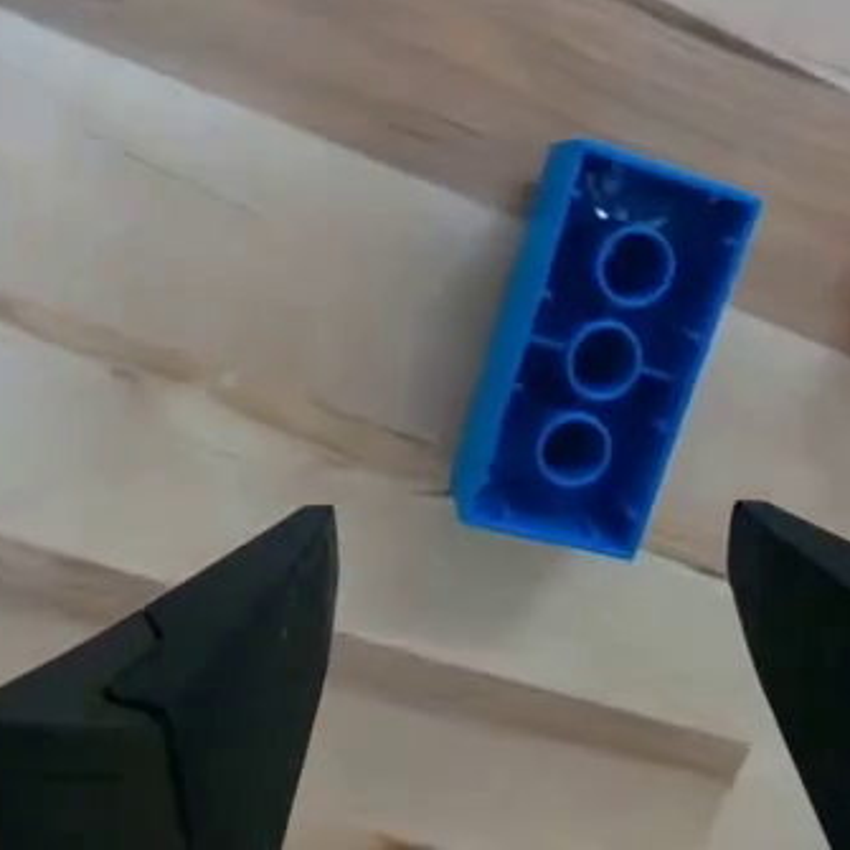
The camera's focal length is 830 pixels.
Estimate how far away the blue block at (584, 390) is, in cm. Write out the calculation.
True size: about 6.5 cm
Opposite edges: (534, 542), (660, 164)
Apparent size = sqrt((660 - 534)^2 + (542 - 164)^2) = 398 px
Distance from the camera = focal length * true size / apparent size = 830 * 6.5 / 398 = 13.6 cm
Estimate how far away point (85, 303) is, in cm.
14.4
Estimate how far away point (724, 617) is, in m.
0.182
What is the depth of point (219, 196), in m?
0.142
